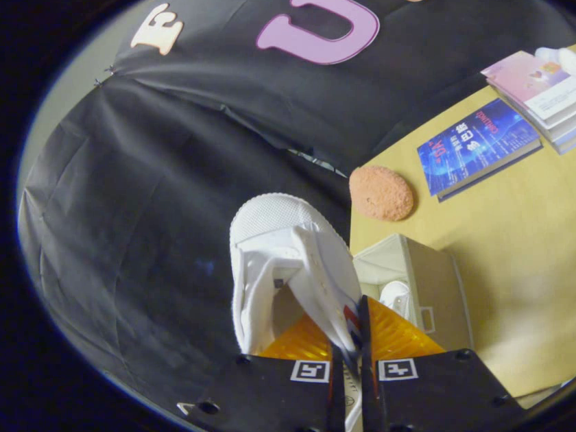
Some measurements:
Looking at this photo, would you say pixel (x=348, y=153) is nearer to the camera than pixel (x=211, y=87)? True or false? False.
Identify whichever of pixel (x=326, y=101) and pixel (x=429, y=235) lies farther from the camera. Pixel (x=326, y=101).
How far does pixel (x=227, y=139) sit from pixel (x=326, y=101) (inches)? 14.8 inches.
Checking: how far is pixel (x=513, y=163) from my camera right now (inches)? 9.7 inches.
